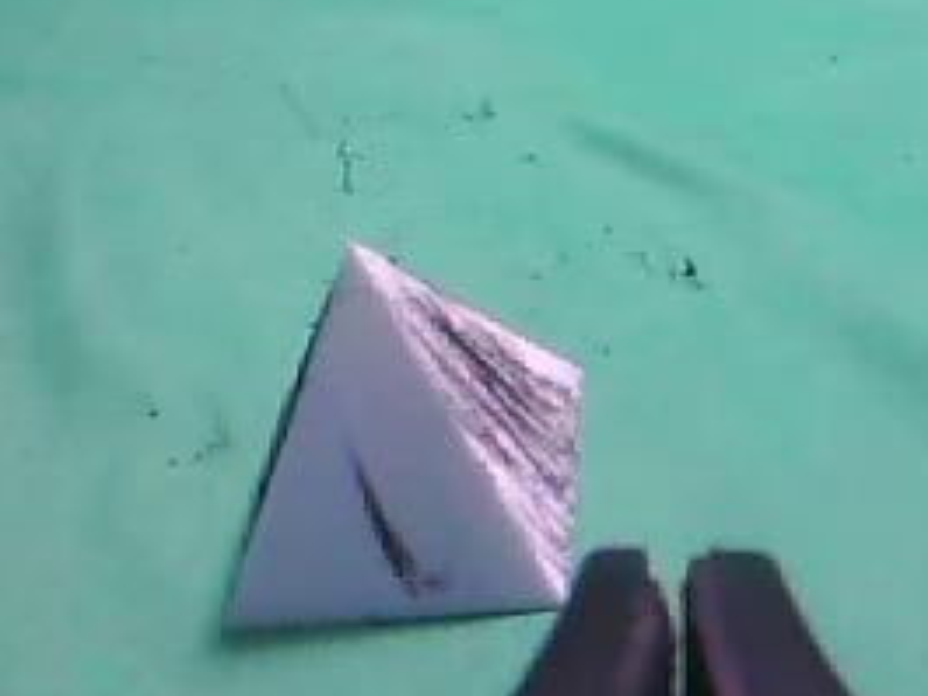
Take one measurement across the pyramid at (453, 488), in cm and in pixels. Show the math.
True size: about 5.4 cm
Endpoints: (279, 433), (576, 528)
Size in the image = sqrt((576 - 279)^2 + (528 - 433)^2) = 312 px
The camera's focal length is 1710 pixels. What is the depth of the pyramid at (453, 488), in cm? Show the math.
Distance from the camera = focal length * true size / size in the image = 1710 * 5.4 / 312 = 29.6 cm
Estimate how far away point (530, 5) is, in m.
0.443
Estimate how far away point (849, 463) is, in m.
0.304
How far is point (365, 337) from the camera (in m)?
0.283
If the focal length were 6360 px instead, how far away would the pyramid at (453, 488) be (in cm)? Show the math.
Distance from the camera = focal length * true size / size in the image = 6360 * 5.4 / 312 = 110.1 cm
